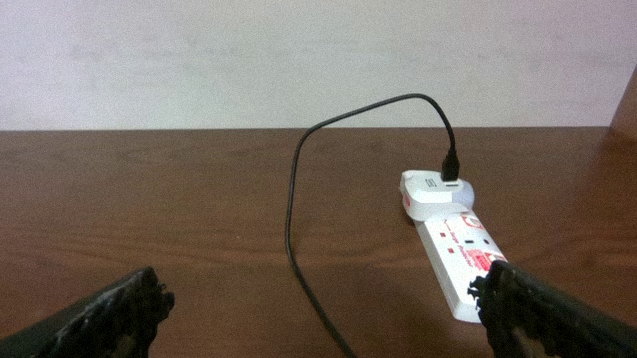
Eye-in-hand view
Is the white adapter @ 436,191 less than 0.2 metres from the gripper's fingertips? No.
